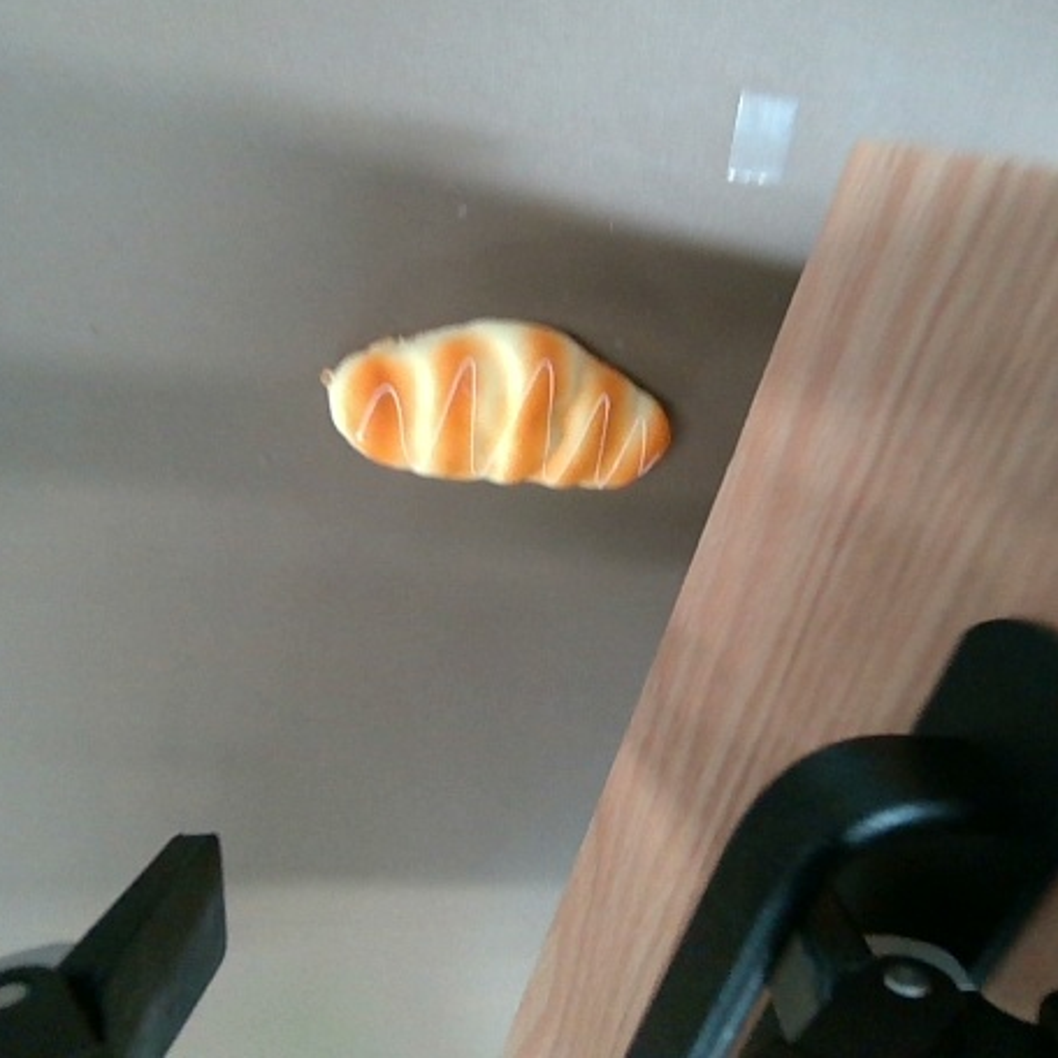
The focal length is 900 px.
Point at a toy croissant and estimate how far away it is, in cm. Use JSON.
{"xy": [506, 402], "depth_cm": 32.8}
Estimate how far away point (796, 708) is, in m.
0.17
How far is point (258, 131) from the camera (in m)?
0.30
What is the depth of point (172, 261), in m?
0.31
